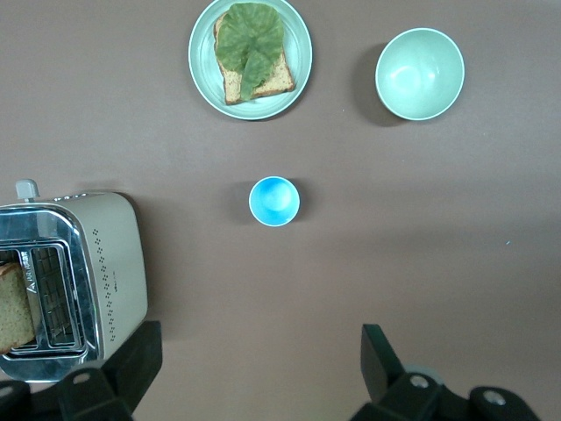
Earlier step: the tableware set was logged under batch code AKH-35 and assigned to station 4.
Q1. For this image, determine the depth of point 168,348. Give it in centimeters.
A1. 65.1

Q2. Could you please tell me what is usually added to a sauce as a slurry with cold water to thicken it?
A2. Cornstarch (cornflour)

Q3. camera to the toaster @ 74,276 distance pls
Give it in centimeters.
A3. 44.4

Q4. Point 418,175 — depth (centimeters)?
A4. 59.2

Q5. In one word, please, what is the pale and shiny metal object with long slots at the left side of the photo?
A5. Toaster

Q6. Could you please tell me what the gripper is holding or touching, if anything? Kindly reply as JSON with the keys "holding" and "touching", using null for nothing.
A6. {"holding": null, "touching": null}

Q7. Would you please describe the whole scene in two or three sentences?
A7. A white and silver toaster with a slice of bread in it sits at the left of a plain greyish-brown surface. Nearby are a pale green plate holding bread topped with a green leaf, a small blue cup or bowl, and a larger mint-green bowl. Two dark gripper fingers reach in from the bottom edge, apart from each other.

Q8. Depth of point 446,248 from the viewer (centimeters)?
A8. 61.2

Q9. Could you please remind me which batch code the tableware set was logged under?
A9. Batch code AKH-35

